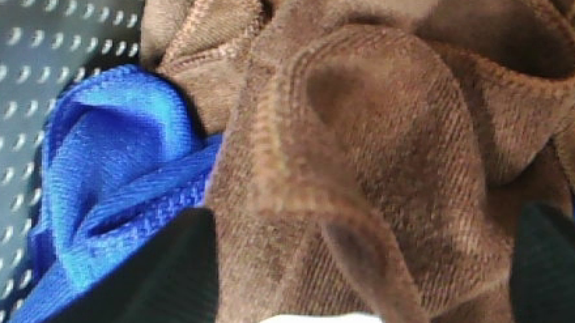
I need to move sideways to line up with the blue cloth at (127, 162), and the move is 0.071 metres to the left.
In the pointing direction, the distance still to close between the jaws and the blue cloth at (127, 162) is 0.078 metres.
